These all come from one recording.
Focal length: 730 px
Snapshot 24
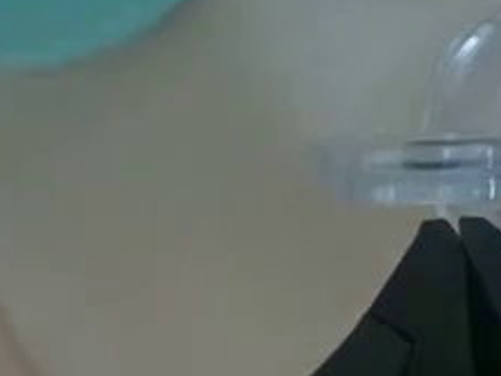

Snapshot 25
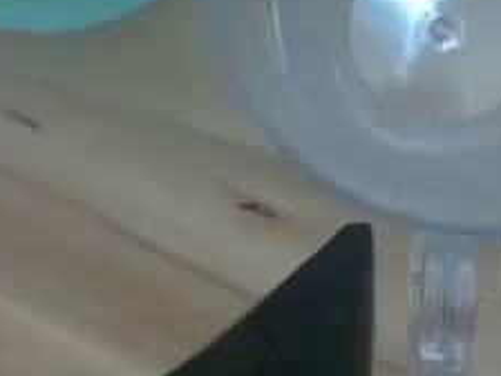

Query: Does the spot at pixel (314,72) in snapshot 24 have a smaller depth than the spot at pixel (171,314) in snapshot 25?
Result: yep
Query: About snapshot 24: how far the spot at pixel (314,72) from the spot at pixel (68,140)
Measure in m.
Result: 0.067 m
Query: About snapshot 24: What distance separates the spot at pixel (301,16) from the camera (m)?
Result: 0.195 m
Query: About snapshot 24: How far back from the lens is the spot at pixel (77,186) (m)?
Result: 0.201 m
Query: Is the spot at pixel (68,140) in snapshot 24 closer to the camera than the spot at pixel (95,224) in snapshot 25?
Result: yep
